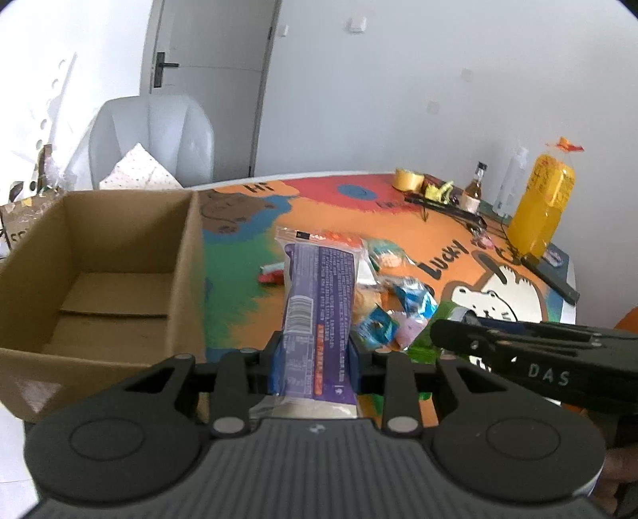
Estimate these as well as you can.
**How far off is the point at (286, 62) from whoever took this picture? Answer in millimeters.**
The depth is 1542 millimeters.

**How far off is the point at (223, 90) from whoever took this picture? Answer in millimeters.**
The depth is 1629 millimeters.

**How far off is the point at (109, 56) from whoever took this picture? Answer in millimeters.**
The depth is 1027 millimeters.

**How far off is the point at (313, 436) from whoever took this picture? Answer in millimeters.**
The depth is 56 millimeters.

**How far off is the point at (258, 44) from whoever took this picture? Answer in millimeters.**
The depth is 1551 millimeters.

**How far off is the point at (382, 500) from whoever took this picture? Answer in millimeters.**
The depth is 38 millimeters.

